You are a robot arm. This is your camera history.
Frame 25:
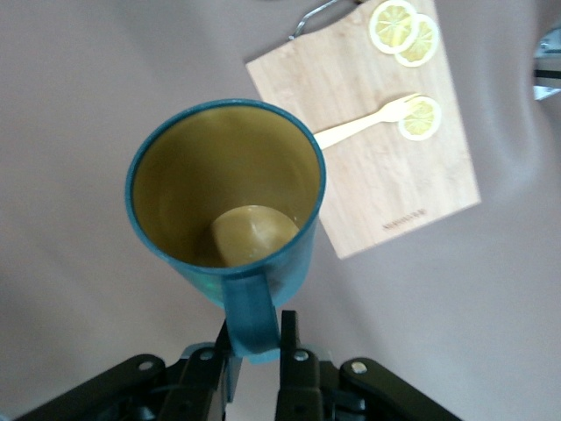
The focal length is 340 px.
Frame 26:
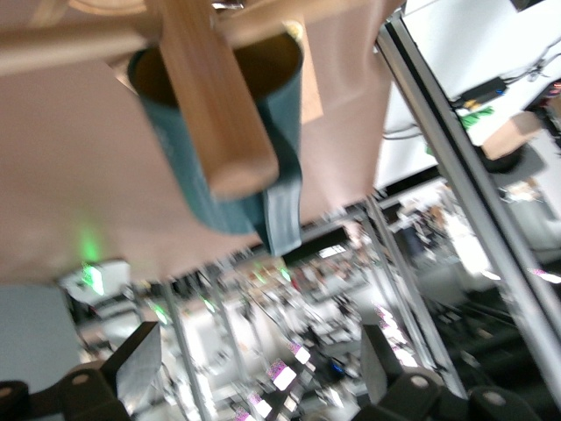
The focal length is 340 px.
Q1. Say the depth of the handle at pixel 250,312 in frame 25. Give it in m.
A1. 0.121

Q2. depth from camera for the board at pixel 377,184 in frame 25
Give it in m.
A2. 0.512

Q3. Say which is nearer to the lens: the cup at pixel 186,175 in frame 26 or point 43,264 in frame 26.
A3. cup at pixel 186,175 in frame 26

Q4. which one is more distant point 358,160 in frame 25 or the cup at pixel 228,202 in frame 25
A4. point 358,160 in frame 25

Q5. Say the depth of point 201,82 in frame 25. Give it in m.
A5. 0.452

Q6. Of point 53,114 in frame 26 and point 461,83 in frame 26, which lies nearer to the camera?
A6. point 53,114 in frame 26

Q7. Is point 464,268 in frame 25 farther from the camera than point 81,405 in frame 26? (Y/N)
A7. Y

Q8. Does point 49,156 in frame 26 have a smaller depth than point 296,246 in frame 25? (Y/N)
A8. N

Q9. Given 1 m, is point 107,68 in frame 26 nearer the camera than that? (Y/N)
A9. Y

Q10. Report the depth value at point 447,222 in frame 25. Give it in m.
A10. 0.557

